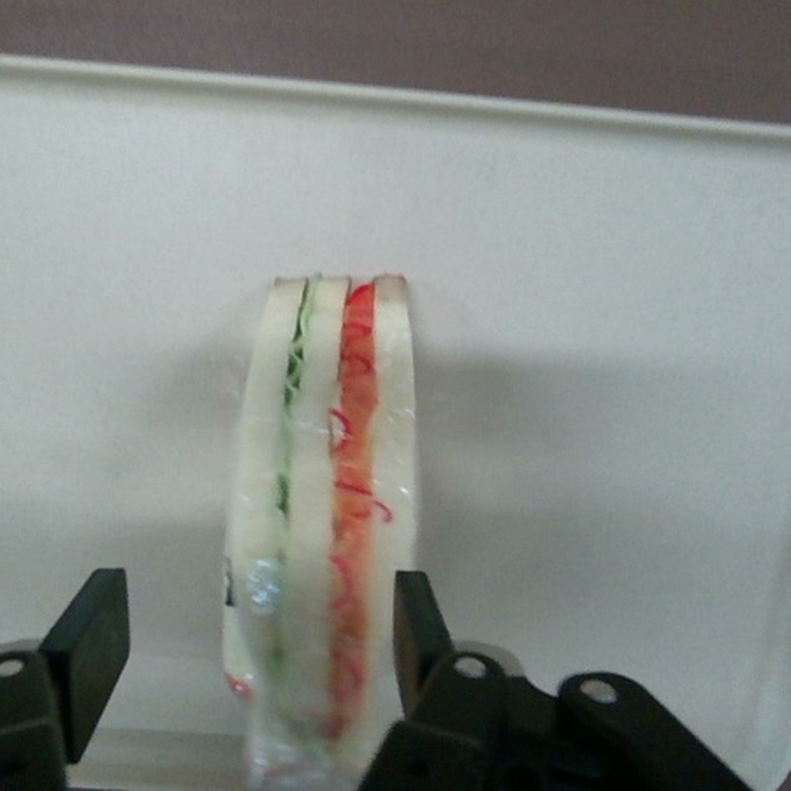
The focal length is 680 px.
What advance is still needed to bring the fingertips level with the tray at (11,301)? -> The fingertips would come level with the tray after a forward move of 0.087 metres.
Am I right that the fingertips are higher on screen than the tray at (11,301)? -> No.
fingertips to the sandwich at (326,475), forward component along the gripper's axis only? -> Along the tool axis, the sandwich sits beyond the tool tip by 0.020 metres.
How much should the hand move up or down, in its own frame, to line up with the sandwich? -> The TCP, moving up or down in the tool frame to center on the sandwich, needs to go 0.024 metres up.
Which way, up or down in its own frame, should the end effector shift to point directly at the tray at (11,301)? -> In the tool frame, the vertical direction toward the tray at (11,301) is up.
